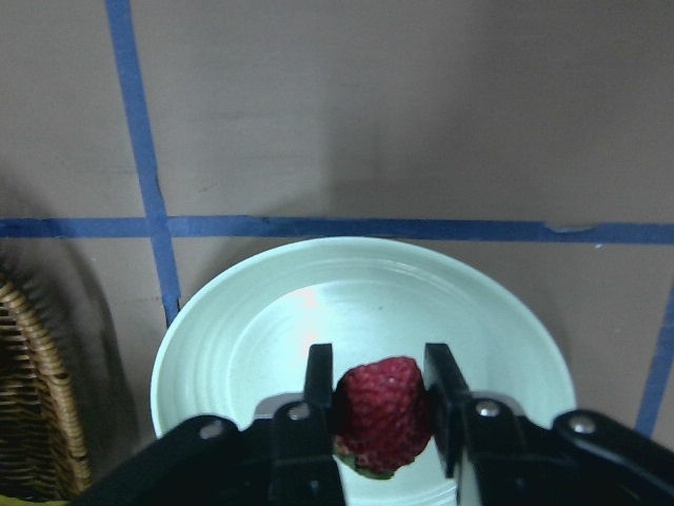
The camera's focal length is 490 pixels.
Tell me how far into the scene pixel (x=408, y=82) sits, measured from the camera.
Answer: Somewhere near 19.4 cm.
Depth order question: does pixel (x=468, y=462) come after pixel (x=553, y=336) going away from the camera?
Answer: no
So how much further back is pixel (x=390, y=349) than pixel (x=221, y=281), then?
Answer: By about 3.1 cm.
